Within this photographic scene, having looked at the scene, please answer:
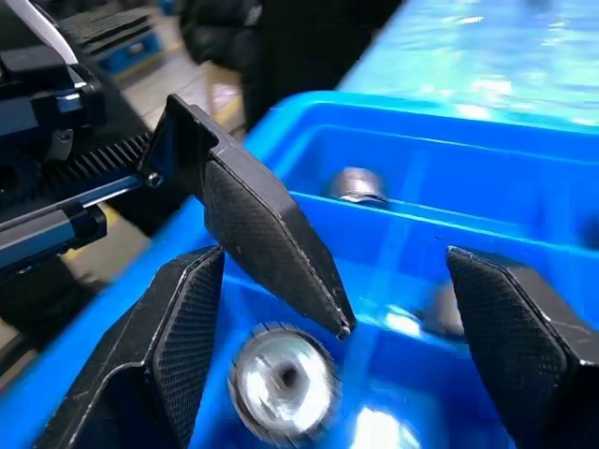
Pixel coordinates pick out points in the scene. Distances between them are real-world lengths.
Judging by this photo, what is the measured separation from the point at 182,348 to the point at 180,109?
7.3 centimetres

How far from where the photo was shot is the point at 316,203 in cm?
14.6

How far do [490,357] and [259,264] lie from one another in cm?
5.8

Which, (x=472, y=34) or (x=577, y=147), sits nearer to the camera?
(x=577, y=147)

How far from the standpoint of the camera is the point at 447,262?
0.100 meters

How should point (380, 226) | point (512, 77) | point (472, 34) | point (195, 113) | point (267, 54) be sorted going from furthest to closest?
point (267, 54)
point (472, 34)
point (512, 77)
point (380, 226)
point (195, 113)

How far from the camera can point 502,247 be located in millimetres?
128

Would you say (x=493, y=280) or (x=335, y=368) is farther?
(x=335, y=368)

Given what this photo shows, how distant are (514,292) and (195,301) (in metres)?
0.065

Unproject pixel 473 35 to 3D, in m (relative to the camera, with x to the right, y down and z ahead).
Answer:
(0.204, -0.218, 0.415)

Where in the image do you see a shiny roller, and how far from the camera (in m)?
(280, 380), 0.109 m

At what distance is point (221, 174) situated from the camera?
95 millimetres

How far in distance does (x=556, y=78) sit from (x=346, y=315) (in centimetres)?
34.3

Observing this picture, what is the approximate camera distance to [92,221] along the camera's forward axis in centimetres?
11.1

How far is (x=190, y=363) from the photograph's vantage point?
0.074 m

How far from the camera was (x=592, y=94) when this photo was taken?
11.21 inches

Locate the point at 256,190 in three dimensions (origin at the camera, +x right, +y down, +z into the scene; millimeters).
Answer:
(-9, -8, 89)

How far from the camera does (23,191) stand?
0.352 ft
